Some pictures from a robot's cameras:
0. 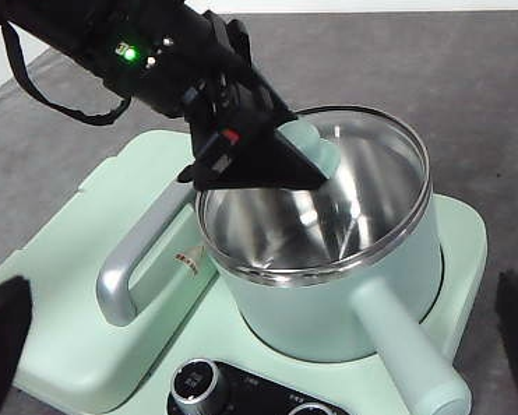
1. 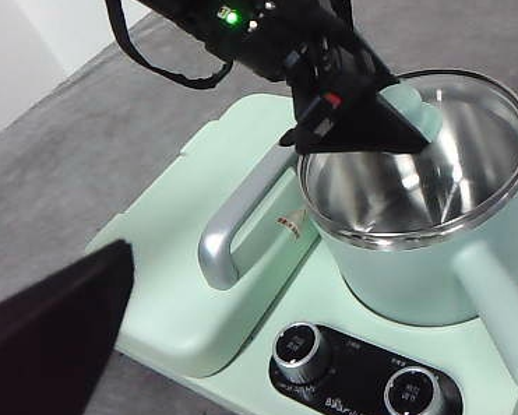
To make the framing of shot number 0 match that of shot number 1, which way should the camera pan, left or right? left
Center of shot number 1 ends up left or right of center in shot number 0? left
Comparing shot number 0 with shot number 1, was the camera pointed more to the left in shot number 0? no
